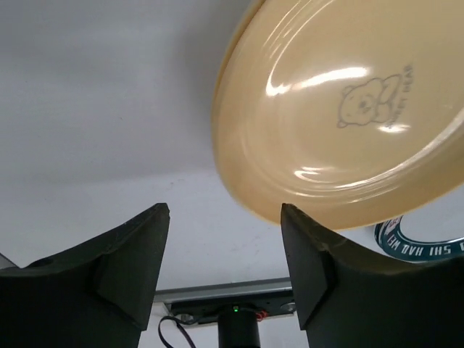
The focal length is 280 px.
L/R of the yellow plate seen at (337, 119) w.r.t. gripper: Right.
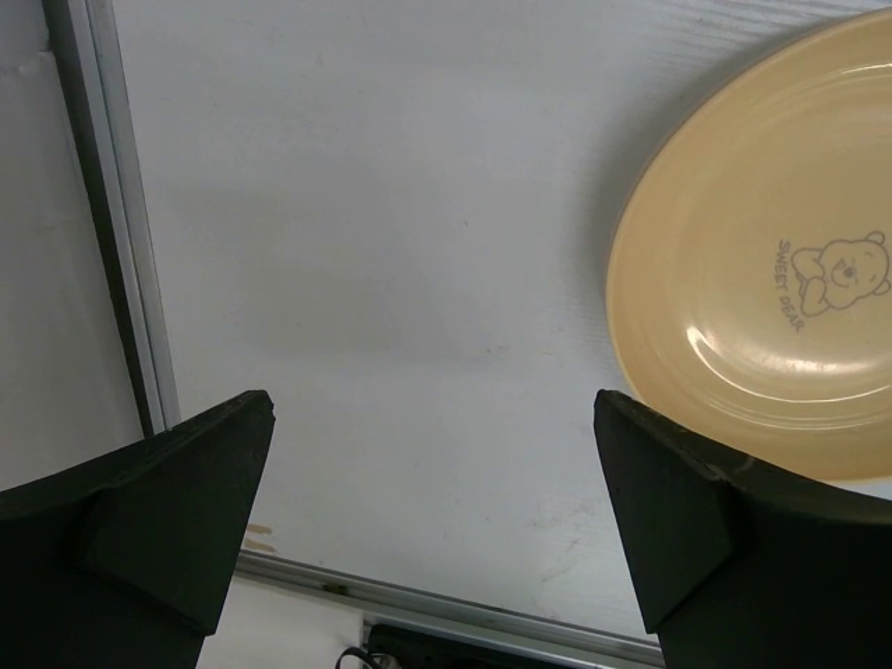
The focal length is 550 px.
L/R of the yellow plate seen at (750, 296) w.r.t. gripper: Right.
